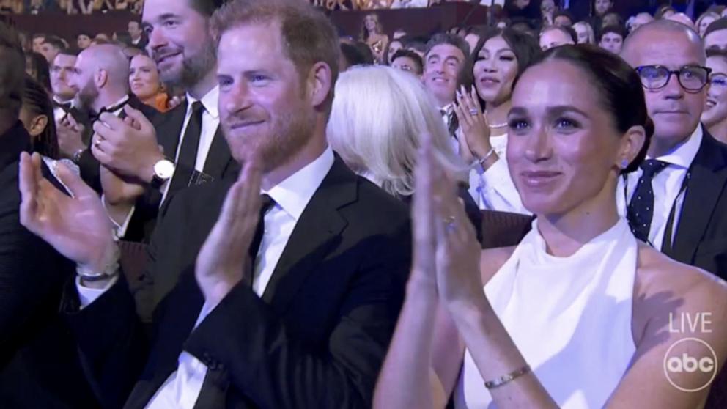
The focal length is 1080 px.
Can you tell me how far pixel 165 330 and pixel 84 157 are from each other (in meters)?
1.99

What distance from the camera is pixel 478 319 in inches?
65.2

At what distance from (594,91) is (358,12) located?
10.2 meters

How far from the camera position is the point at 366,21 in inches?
458

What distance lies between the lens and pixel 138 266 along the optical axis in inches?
103

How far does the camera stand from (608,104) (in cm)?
197

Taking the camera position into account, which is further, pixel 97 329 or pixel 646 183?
pixel 646 183

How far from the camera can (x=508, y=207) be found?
3684mm

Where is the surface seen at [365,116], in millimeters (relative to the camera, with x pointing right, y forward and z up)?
(4, 2627, 215)

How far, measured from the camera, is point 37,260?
2215 mm

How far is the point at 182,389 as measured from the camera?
1960mm

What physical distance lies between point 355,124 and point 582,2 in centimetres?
902

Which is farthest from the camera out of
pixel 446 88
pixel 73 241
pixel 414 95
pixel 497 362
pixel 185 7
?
pixel 446 88

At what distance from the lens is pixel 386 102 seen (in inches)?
103

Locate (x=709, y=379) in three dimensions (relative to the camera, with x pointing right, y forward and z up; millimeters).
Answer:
(580, 1811, -293)

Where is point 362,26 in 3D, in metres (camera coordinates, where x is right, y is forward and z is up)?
(-0.01, 11.84, 1.95)

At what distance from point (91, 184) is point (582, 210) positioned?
2.30 metres

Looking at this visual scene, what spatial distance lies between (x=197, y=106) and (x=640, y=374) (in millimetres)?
1829

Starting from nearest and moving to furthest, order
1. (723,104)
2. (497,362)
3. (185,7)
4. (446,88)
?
1. (497,362)
2. (185,7)
3. (723,104)
4. (446,88)

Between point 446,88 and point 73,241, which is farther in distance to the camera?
point 446,88

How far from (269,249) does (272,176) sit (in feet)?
0.48

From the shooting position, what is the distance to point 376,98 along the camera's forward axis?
2.61m

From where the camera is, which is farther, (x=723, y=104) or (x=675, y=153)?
(x=723, y=104)
